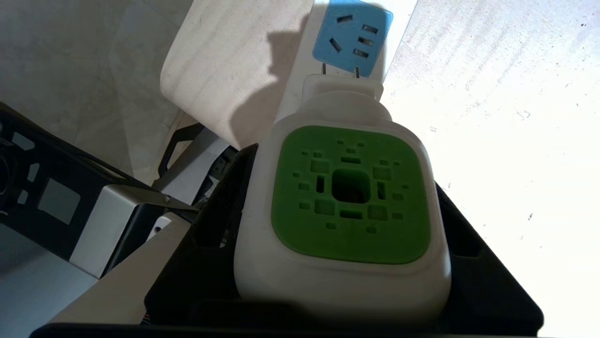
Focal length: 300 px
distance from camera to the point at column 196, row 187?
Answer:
approx. 86.2 cm
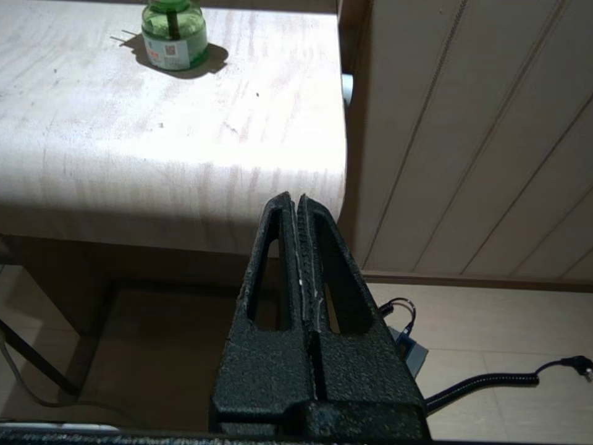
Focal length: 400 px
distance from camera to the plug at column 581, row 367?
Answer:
approx. 91.2 cm
